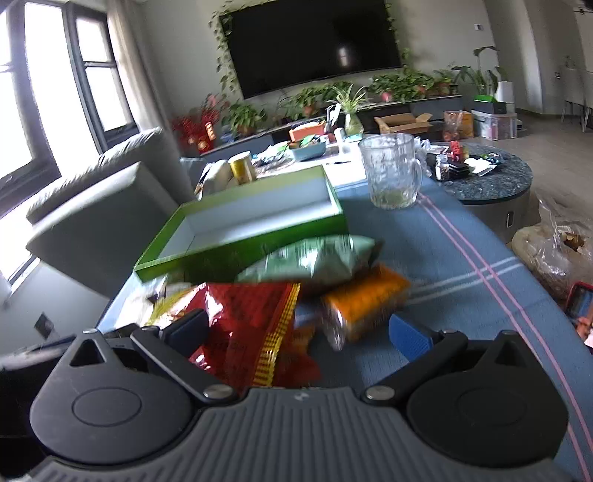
How far does point (318, 270) lie from the point of view of this shot (m)? A rough figure will do. Just the number.
0.2
Nearer to camera: point (397, 177), or point (398, 290)?
point (398, 290)
Tell me how far into the scene point (279, 114) sits, measured from the camera. [m] A rough figure will do. Just the number.
2.4
Looking at this photo, what's the depth of point (234, 129) (m)? A rough figure will do. Just the number.
2.3
How far apart, point to point, are point (77, 133) and point (398, 290) (m)? A rough figure will do. Just the number.
2.1
